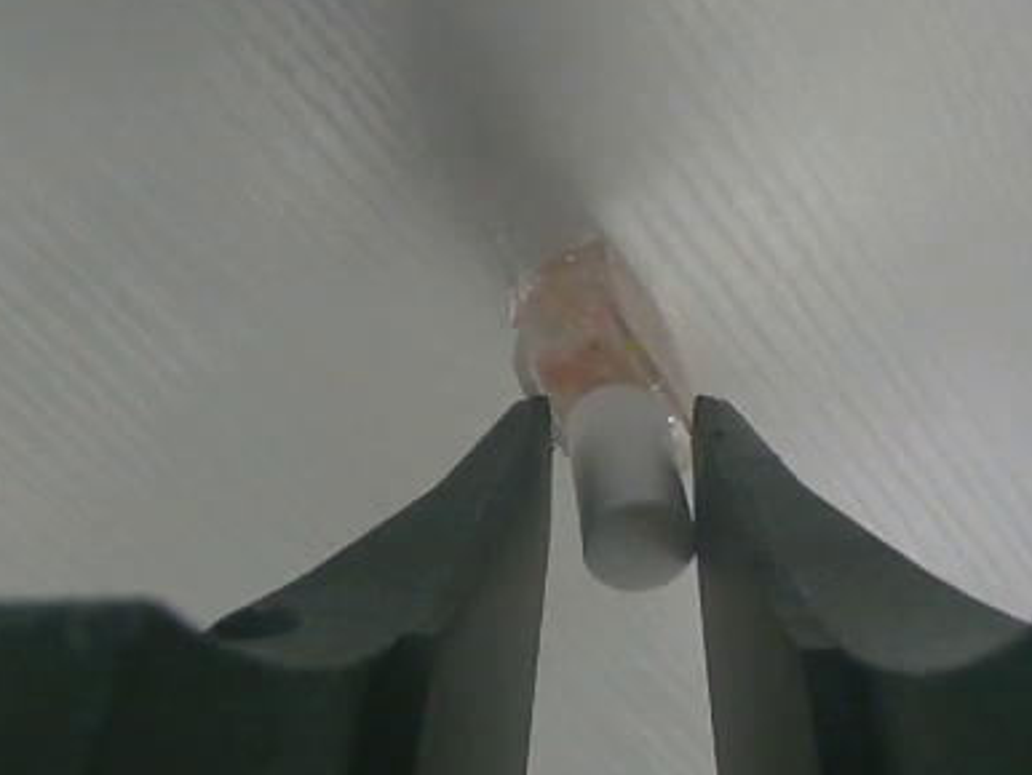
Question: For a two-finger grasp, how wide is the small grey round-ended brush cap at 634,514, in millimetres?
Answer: 13 millimetres

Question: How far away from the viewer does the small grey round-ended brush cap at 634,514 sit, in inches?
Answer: 5.1 inches

